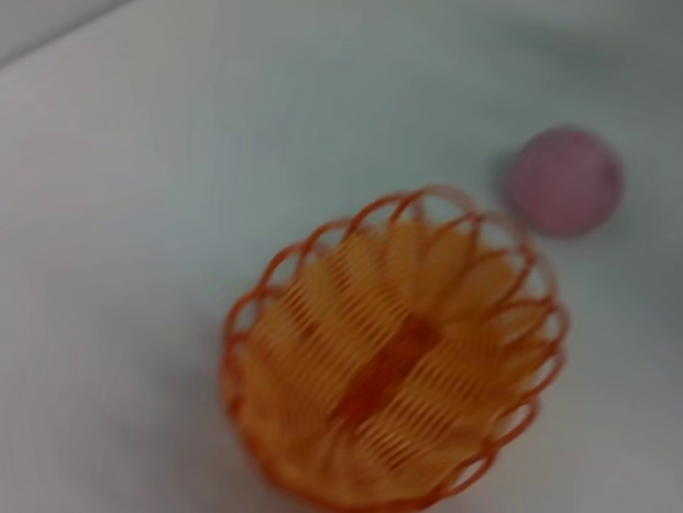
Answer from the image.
1. distance camera the surface at (436,380)
0.309 m
2. Camera distance of the surface at (195,317)?
0.320 m
3. Estimate the distance between the camera and the surface at (242,178).
0.387 m
